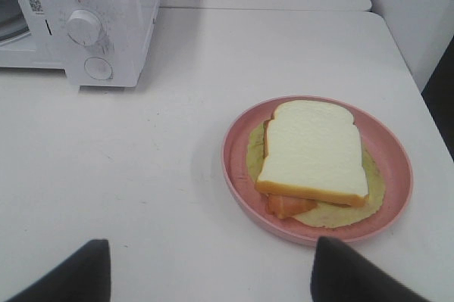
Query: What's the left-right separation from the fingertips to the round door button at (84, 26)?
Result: Left 14 cm.
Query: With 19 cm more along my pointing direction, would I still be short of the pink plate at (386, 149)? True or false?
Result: True.
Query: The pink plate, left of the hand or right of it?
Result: Right.
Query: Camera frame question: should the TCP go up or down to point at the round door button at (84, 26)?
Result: Up.
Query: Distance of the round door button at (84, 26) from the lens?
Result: 43 cm.
